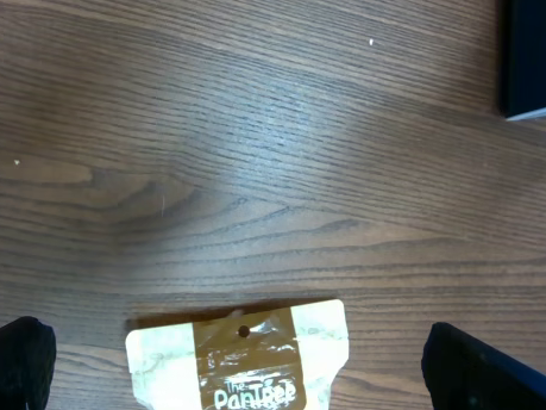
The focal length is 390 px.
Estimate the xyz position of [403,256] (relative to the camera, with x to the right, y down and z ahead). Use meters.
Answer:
(0.099, 0.040, 0.307)

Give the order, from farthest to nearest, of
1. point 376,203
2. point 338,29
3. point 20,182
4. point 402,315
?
1. point 402,315
2. point 376,203
3. point 338,29
4. point 20,182

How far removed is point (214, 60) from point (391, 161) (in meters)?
0.144

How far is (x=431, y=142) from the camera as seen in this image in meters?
0.293

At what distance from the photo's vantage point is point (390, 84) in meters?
0.276

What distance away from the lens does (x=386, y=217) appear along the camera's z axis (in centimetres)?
29.6

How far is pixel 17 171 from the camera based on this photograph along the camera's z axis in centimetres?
22.2

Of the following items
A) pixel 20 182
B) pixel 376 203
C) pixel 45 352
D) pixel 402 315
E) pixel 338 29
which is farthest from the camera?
pixel 402 315

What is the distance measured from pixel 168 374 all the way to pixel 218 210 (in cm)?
11.9

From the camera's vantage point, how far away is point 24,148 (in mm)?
221

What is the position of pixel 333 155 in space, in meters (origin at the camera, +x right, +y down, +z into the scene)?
(0.042, -0.034, 0.275)

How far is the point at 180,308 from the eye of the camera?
26.7 cm

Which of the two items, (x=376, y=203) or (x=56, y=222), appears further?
(x=376, y=203)

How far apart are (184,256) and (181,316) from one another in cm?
4.4

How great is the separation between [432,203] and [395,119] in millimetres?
71

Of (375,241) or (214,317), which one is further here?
(375,241)

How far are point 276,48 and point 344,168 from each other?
0.094 meters

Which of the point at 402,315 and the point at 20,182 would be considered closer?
the point at 20,182

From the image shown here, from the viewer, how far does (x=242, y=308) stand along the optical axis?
280 mm

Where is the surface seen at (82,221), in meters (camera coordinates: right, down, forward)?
(-0.123, 0.010, 0.239)

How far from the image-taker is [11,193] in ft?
0.735

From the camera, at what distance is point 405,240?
0.304 meters

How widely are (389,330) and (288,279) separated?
0.098 metres
